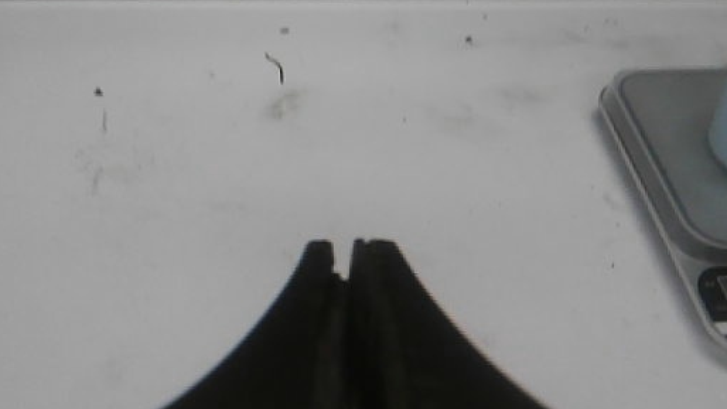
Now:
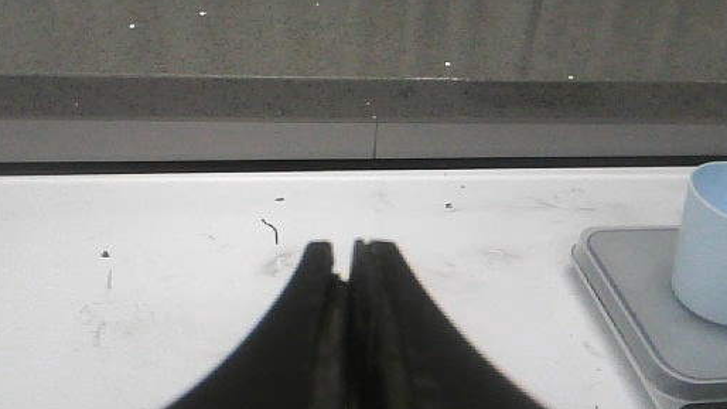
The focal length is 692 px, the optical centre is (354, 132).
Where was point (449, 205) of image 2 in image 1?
[469, 39]
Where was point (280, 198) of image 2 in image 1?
[285, 29]
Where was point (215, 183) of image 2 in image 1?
[213, 8]
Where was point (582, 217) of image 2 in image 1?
[614, 53]
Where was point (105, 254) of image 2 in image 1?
[98, 92]
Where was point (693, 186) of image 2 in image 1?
out of view
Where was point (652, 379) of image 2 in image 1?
[675, 240]
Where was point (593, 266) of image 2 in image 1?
[623, 114]
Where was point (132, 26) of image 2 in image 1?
out of view
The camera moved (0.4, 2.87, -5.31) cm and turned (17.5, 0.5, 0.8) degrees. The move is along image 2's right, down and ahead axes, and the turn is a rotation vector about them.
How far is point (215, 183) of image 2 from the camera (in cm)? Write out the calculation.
In image 1: (213, 8)
Lens distortion: small
Corrected for the turn = (213, 8) rotated by (-17.5, -0.5, -0.8) degrees = (207, 223)
Parallax in y = 223 - 183 = 40 px
Pixels from centre = 223 - 132 = 91 px
Depth = (focal length * move down - pixels from centre * move ahead) / parallax = (692 * 2.87 - 91 * (-5.31)) / 40 = (1986.04 - (-483.21)) / 40 = 2469.25 / 40 = 61.7 cm
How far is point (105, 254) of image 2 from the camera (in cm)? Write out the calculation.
In image 1: (98, 92)
Lens distortion: small
Corrected for the turn = (98, 92) rotated by (-17.5, -0.5, -0.8) degrees = (84, 311)
Parallax in y = 311 - 254 = 57 px
Pixels from centre = 311 - 132 = 179 px
Depth = (focal length * move down - pixels from centre * move ahead) / parallax = (692 * 2.87 - 179 * (-5.31)) / 57 = (1986.04 - (-950.49)) / 57 = 2936.53 / 57 = 51.5 cm
